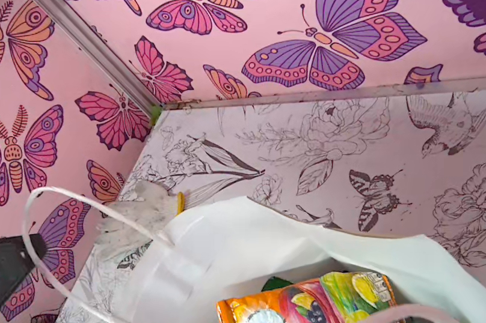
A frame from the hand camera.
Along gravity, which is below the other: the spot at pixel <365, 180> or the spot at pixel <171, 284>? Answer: The spot at pixel <365, 180>
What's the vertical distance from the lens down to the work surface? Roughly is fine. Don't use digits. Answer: Forty-six centimetres
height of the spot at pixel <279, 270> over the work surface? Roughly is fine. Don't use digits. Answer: Seventeen centimetres
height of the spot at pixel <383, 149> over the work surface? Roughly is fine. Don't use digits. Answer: Zero centimetres
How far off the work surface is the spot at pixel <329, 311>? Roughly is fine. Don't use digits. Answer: Fifteen centimetres
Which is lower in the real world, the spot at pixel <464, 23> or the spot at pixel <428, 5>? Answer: The spot at pixel <464, 23>
